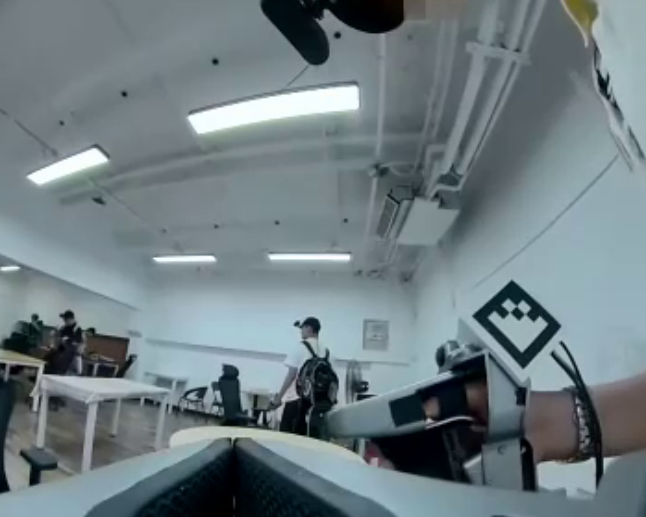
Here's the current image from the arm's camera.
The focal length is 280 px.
Of the spot at x=250, y=169 and the spot at x=439, y=249, which one is farther from the camera? Reply in plain English. Answer: It's the spot at x=439, y=249.
How far back from the lens is the spot at x=117, y=267? Use m. Reply in plain English. Answer: The spot at x=117, y=267 sits about 5.10 metres away.
In terms of distance from the camera, does the spot at x=311, y=67 exceed the spot at x=115, y=256? (Y/N) Answer: N
How far does the spot at x=115, y=353 lie from the point of view of this shot? Use m. Reply in plain English. Answer: Depth: 4.89 metres.
From where this photo was taken, how far away is the spot at x=382, y=264? Use m. Reply in plain English. Answer: That's 5.87 metres.
Could you work out the distance between the spot at x=117, y=267 and the spot at x=439, y=249? Use m. Reply in plain English. Answer: Close to 6.43 metres.
